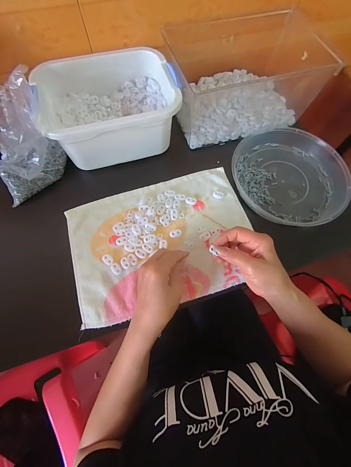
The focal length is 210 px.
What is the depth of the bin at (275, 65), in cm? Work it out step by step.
Opposite edges: (181, 91), (343, 63)
Real size ≈ 36.4 cm
Apparent size = √((343 - 181)² + (91 - 63)²) = 164 px
Depth = focal length × real size / apparent size = 210 × 36.4 / 164 = 46.6 cm
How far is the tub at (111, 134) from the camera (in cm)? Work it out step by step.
Opposite edges: (37, 122), (181, 93)
Real size ≈ 29.8 cm
Apparent size = √((181 - 37)² + (122 - 93)²) = 147 px
Depth = focal length × real size / apparent size = 210 × 29.8 / 147 = 42.6 cm
